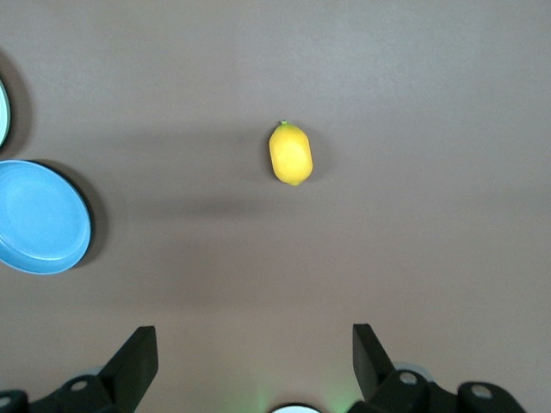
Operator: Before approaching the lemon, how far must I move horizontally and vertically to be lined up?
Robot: right: 3.4 cm and up: 9.8 cm
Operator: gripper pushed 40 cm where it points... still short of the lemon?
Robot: nope
